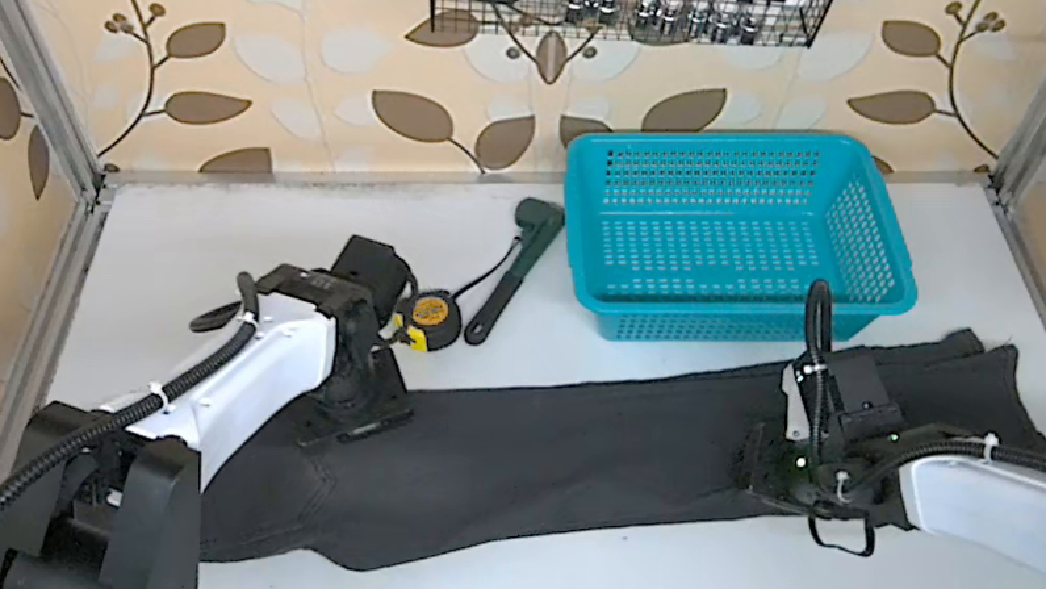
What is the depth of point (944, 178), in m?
1.25
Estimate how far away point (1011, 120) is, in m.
1.20
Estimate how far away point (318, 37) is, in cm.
110.1
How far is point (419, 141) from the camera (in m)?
1.22
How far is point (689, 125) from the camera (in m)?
1.21
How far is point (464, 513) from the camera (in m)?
0.92
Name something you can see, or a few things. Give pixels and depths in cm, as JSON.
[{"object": "dark green handled tool", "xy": [538, 220], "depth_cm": 116.8}]
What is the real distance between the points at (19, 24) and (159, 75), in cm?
15.7
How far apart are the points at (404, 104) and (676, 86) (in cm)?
32.8
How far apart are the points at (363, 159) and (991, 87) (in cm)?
77.0
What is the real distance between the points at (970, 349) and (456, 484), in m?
0.58
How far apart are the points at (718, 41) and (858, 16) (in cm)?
26.1
